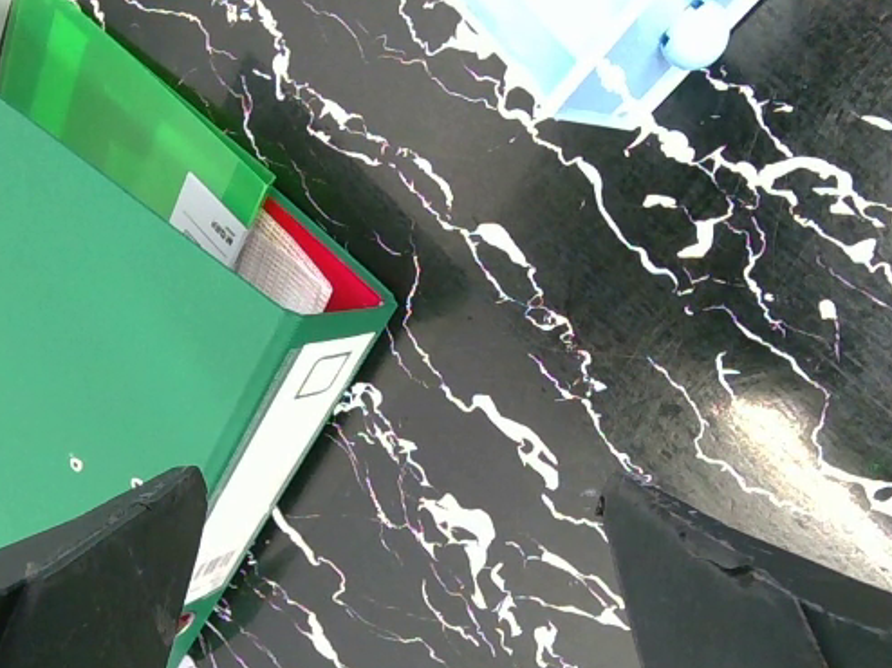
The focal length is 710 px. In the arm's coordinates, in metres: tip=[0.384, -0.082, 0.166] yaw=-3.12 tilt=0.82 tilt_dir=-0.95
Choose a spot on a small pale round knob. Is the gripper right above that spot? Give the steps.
Small pale round knob: pixel (696, 40)
Going straight down, the gripper lands at: (610, 374)
Gap right in the picture ≈ 0.030 m
Gap up in the picture ≈ 0.108 m
Picture right, in the arm's axes = (cos(yaw), sin(yaw)) = (cos(-3.12), sin(-3.12)) = (-1.000, -0.022)
Picture up, in the arm's axes = (-sin(yaw), cos(yaw)) = (0.022, -1.000)
Move = gap right × picture right + gap up × picture up = 0.030 × (-1.000, -0.022) + 0.108 × (0.022, -1.000) = (-0.028, -0.109) m
New position = tip + move = (0.384, -0.082) + (-0.028, -0.109) = (0.356, -0.191) m
Length of the move = √((-0.028)² + (-0.109)²) = 0.113 m
Lined up (within 0.02 m)? 0.113 ≥ 0.02, so no
